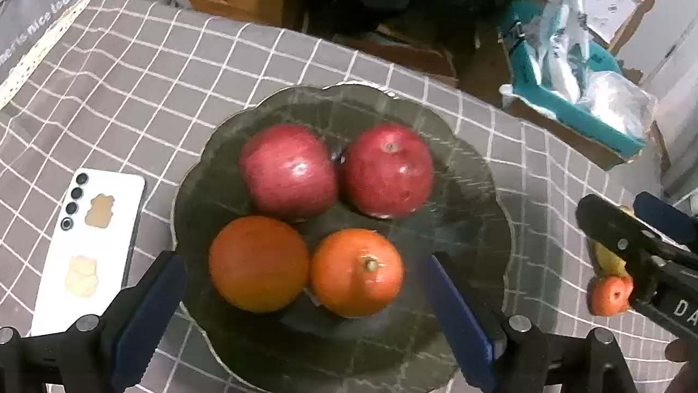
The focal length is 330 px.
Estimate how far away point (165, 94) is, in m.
0.304
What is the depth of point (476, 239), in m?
0.239
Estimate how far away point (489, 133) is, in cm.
30.3
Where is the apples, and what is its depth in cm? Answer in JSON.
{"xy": [386, 171], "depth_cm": 22.3}
